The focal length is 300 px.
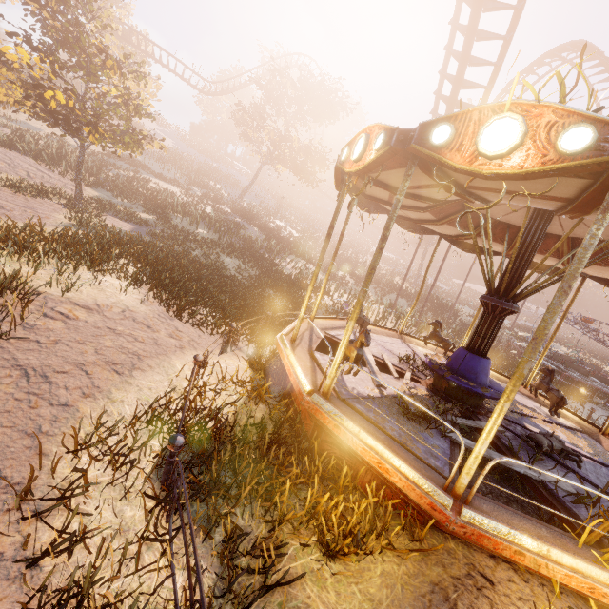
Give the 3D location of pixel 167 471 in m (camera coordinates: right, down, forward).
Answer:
(-1.50, 1.83, 3.34)

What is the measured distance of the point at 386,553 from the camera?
3.22 metres

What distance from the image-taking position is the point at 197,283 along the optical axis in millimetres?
9516

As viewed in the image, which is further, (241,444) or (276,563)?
(241,444)

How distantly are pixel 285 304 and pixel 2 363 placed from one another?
10.4 metres

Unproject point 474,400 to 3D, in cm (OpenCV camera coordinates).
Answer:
(337, 190, 604)

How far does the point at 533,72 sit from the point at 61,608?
3476 cm

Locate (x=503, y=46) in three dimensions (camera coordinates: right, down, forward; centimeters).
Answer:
(731, -948, 1117)

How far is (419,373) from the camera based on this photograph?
23.5 feet

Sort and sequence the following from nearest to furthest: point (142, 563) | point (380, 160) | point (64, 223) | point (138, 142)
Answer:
point (142, 563) → point (380, 160) → point (64, 223) → point (138, 142)

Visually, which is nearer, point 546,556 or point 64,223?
point 546,556

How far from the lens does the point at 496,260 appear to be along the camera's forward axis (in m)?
70.1

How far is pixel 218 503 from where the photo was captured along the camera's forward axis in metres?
3.57

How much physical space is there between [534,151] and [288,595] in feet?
15.0

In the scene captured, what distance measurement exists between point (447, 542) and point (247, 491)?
88.9 inches

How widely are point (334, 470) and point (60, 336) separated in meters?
4.39

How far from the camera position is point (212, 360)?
20.5 feet

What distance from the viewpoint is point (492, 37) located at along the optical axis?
35.3 feet

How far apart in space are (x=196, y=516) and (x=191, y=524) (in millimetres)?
690

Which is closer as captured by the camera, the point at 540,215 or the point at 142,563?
the point at 142,563

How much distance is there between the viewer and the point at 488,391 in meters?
5.69

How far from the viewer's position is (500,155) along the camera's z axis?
2.82 m

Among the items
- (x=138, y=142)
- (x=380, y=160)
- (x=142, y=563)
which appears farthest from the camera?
(x=138, y=142)
